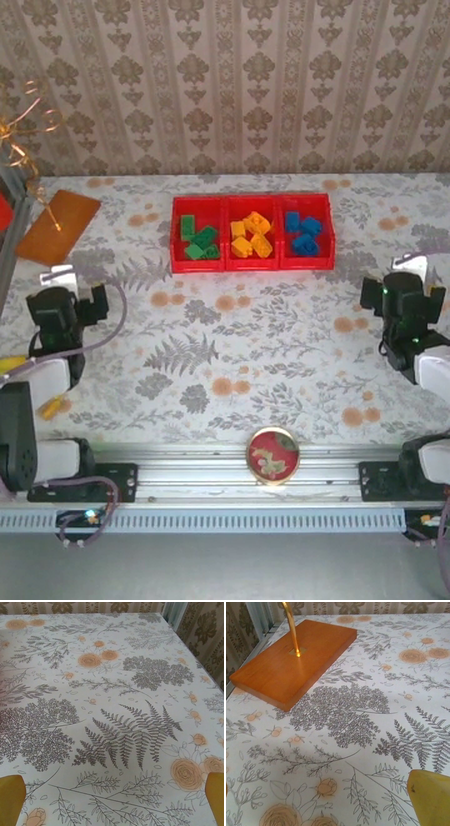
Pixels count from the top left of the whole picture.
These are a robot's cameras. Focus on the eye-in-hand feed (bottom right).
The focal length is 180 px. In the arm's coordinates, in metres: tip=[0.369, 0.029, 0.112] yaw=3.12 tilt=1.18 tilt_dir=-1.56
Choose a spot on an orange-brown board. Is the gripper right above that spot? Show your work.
Orange-brown board: pixel (320, 644)
Where the gripper would land: (327, 820)
Offset right in the picture ≈ 0.006 m (measured parallel to the ground, though from here the point appears left of the landing spot)
Offset up in the picture ≈ 0.267 m
Picture right, in the arm's axes = (cos(yaw), sin(yaw)) = (cos(3.12), sin(3.12)) = (-1.000, 0.022)
Picture up, in the arm's axes = (-sin(yaw), cos(yaw)) = (-0.022, -1.000)
Move = offset right × picture right + offset up × picture up = 0.006 × (-1.000, 0.022) + 0.267 × (-0.022, -1.000) = (-0.012, -0.267) m
New position = tip + move = (0.369, 0.029) + (-0.012, -0.267) = (0.357, -0.238) m
Length of the move = √((-0.012)² + (-0.267)²) = 0.267 m
Lined up (within 0.02 m)? 0.267 ≥ 0.02, so no
